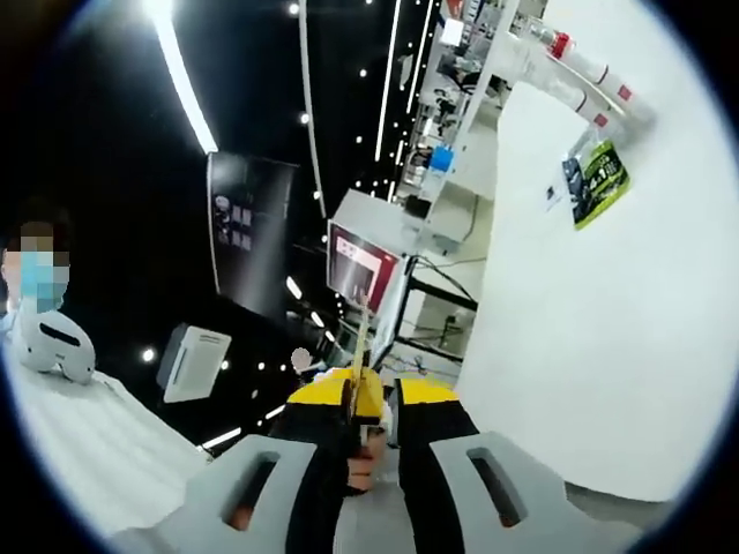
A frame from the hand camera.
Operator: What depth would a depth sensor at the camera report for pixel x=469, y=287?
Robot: 2.06 m
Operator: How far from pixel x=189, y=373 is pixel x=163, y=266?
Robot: 1.19 m
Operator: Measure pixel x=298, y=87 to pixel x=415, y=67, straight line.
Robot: 3.49 m
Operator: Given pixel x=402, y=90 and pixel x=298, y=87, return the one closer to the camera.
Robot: pixel x=298, y=87
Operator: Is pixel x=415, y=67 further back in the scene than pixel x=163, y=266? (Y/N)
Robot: Y
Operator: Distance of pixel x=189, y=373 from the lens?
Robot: 1.94 m
